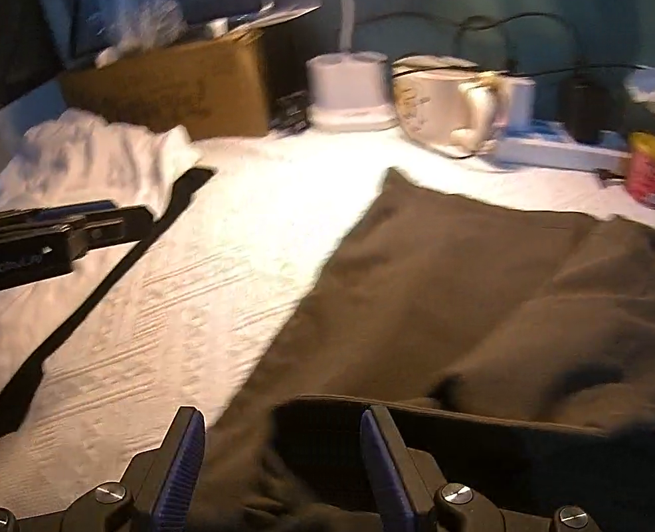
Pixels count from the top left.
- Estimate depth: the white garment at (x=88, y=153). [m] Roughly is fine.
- approximately 0.38 metres
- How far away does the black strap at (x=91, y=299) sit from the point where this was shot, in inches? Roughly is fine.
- approximately 11 inches
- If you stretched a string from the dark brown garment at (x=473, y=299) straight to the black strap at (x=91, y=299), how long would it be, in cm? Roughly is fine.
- approximately 28 centimetres
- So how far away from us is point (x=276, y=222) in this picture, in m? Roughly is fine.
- approximately 0.34 metres
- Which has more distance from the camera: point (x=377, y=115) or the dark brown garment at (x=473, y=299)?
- point (x=377, y=115)
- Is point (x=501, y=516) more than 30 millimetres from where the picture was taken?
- yep
